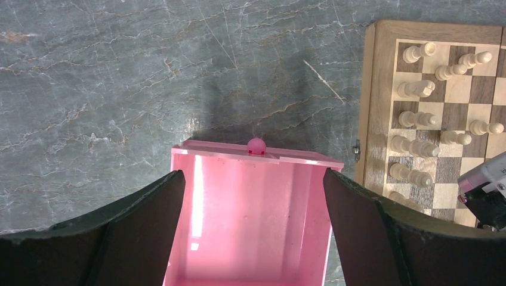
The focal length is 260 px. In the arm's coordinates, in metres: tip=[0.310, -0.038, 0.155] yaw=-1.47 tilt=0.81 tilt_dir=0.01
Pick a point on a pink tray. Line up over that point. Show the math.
Pink tray: at (252, 239)
Going straight down, the gripper lands at: (247, 159)
Gap right in the image ≈ 0.009 m
Gap up in the image ≈ -0.105 m
Image right, in the arm's axes = (cos(yaw), sin(yaw)) = (cos(-1.47), sin(-1.47)) = (0.101, -0.995)
Image up, in the arm's axes = (-sin(yaw), cos(yaw)) = (0.995, 0.101)
Move = gap right · image right + gap up · image up = 0.009 · (0.101, -0.995) + (-0.105) · (0.995, 0.101) = (-0.104, -0.020) m
Target = tip + move = (0.310, -0.038) + (-0.104, -0.020) = (0.206, -0.058) m
Distance to move = √((-0.104)² + (-0.020)²) = 0.106 m
Lined up before moving (within 0.02 m)? 0.106 ≥ 0.02, so no
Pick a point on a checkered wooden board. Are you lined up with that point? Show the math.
Checkered wooden board: at (466, 99)
Going straight down, the gripper lands at: (247, 159)
Gap right in the image ≈ 0.248 m
Gap up in the image ≈ 0.056 m
Image right, in the arm's axes = (cos(yaw), sin(yaw)) = (cos(-1.47), sin(-1.47)) = (0.101, -0.995)
Image up, in the arm's axes = (-sin(yaw), cos(yaw)) = (0.995, 0.101)
Move = gap right · image right + gap up · image up = 0.248 · (0.101, -0.995) + 0.056 · (0.995, 0.101) = (0.081, -0.241) m
Target = tip + move = (0.310, -0.038) + (0.081, -0.241) = (0.391, -0.279) m
Distance to move = √(0.081² + (-0.241)²) = 0.254 m
Lined up (within 0.02 m)? 0.254 ≥ 0.02, so no
